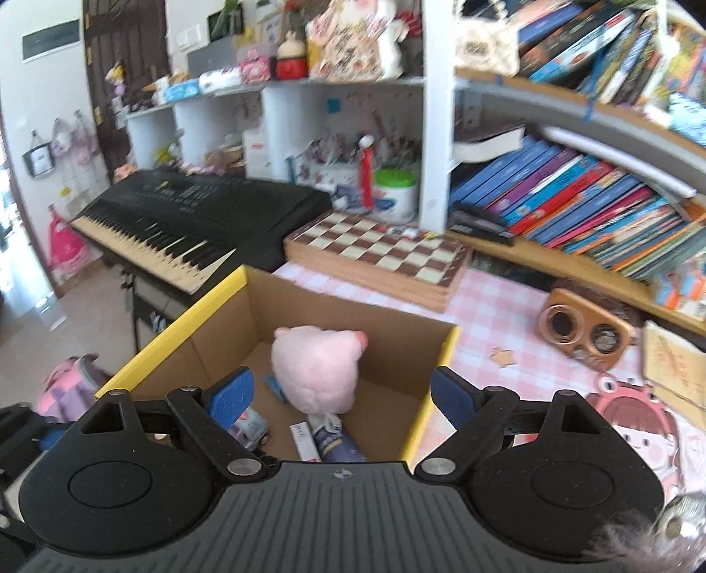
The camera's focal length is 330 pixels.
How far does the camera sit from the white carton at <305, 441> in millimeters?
274mm.
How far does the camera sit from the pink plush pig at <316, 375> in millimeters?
267mm.
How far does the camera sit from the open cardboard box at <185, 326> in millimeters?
288mm.
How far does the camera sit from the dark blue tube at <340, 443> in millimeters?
269mm.
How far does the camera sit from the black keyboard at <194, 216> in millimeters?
652mm.
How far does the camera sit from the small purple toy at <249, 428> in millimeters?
279mm.
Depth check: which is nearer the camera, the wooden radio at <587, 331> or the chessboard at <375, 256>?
The wooden radio.
